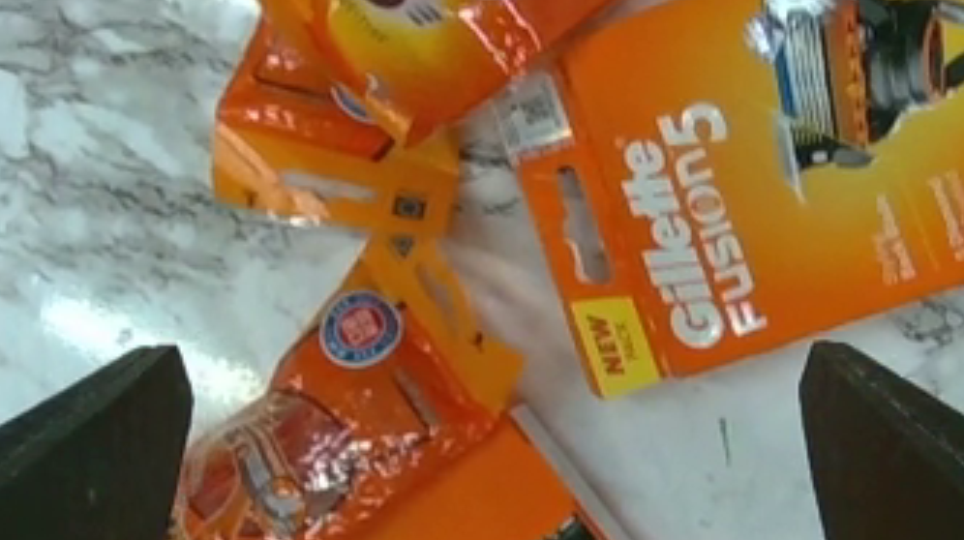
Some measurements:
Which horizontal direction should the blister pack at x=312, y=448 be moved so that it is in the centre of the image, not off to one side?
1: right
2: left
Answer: 1
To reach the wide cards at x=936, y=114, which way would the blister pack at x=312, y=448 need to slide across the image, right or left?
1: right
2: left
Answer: 1
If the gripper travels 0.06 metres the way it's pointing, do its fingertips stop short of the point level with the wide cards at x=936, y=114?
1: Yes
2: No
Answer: 1
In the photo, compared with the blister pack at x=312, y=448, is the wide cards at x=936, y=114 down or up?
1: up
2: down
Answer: 1
